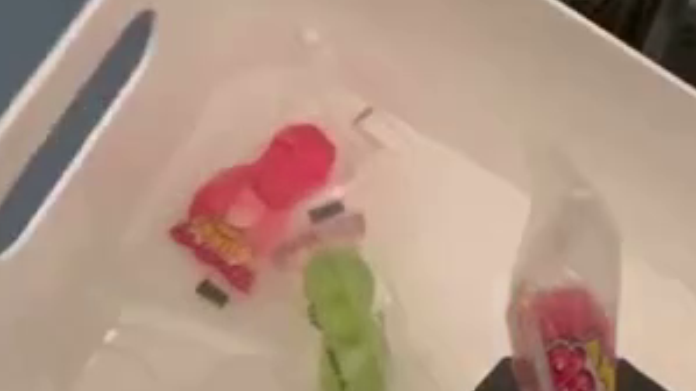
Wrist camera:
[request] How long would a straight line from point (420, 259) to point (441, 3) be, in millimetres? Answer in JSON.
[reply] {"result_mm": 78}
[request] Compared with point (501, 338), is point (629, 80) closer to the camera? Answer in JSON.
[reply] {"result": true}
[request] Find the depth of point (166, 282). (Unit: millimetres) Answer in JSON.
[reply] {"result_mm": 211}
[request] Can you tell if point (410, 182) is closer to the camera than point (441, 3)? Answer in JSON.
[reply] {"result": false}
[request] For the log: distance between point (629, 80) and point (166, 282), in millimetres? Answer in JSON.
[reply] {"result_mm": 129}
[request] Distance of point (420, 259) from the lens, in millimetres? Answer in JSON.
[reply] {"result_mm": 223}
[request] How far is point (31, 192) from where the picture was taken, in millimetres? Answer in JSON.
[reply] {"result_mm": 214}
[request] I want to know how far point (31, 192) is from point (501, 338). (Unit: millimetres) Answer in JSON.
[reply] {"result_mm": 133}
